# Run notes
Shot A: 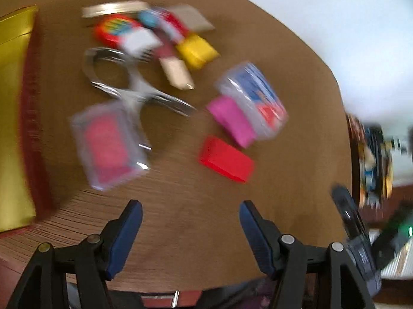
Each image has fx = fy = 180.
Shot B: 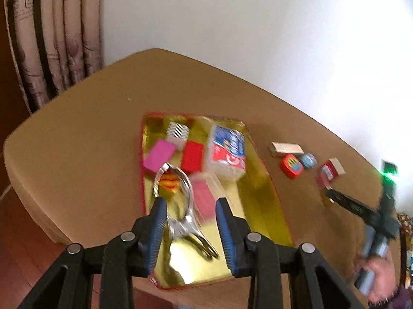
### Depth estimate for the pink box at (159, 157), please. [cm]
25.9

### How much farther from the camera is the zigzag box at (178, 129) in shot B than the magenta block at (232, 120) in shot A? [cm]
8.6

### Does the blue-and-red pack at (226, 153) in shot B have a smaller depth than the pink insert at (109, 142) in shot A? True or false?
False.

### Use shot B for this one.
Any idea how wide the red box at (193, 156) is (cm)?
3.1

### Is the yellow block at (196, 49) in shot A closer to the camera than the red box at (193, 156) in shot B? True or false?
True.

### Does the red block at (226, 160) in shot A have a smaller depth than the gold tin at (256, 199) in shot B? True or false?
True.

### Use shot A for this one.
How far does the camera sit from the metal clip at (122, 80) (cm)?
16.0

